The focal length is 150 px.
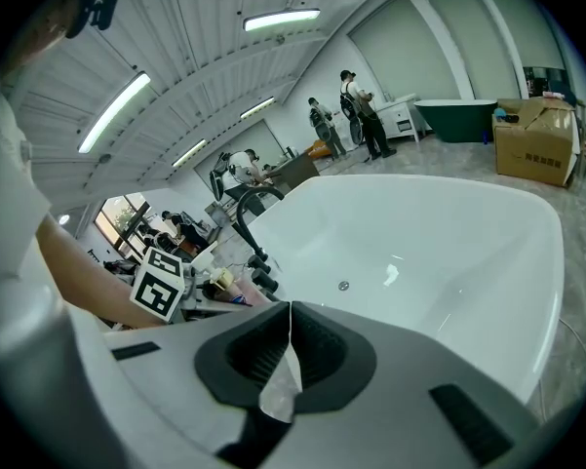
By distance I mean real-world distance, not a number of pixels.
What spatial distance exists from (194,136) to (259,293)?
15.860ft

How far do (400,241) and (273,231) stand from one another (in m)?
0.919

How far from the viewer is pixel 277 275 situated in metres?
0.546

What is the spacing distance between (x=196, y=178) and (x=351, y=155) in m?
4.592

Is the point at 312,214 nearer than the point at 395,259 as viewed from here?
No

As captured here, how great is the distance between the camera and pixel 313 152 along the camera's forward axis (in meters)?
4.339

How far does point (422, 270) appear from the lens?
1.933 feet

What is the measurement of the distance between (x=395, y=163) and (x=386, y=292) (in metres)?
2.023

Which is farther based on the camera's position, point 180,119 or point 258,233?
point 180,119

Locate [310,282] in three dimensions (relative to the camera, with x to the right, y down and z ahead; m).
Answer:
(0.124, 0.341, 1.015)

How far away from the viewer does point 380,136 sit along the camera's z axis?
78.59 inches

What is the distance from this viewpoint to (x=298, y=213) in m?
1.255

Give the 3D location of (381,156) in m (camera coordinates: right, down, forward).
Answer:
(1.577, -1.387, 2.192)

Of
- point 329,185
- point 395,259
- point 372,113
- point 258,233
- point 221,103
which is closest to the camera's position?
point 395,259

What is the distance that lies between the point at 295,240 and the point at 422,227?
950mm

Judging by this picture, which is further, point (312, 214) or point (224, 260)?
point (224, 260)

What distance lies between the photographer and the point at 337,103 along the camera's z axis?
289.5 centimetres

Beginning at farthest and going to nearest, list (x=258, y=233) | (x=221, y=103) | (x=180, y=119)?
(x=221, y=103)
(x=180, y=119)
(x=258, y=233)

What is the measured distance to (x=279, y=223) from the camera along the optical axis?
1231 mm

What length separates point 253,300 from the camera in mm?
261

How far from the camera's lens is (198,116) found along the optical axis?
257.8 centimetres

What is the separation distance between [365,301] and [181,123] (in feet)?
14.529

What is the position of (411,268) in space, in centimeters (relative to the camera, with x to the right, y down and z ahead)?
(62.9, 18.3, 64.3)
